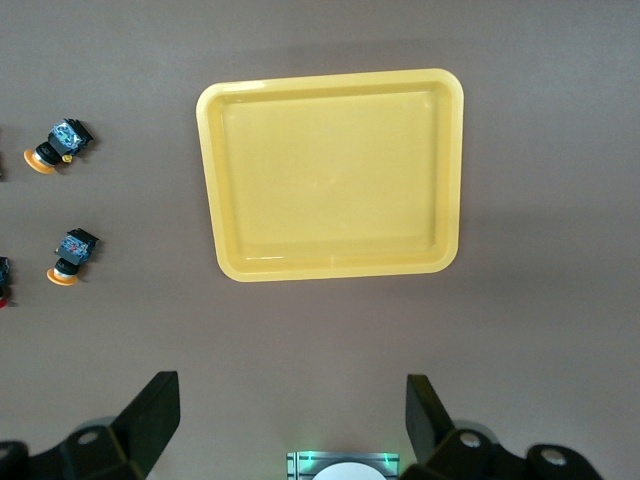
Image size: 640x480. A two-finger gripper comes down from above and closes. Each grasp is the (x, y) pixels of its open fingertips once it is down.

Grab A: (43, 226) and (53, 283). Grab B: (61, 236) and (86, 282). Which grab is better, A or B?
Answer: B

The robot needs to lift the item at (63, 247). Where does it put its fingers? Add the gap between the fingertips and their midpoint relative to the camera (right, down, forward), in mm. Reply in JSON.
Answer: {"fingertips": [[69, 226], [80, 283]], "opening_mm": 90, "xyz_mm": [-368, 21, 571]}

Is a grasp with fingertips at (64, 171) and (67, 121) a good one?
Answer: No

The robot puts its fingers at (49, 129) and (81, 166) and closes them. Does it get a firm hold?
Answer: Yes

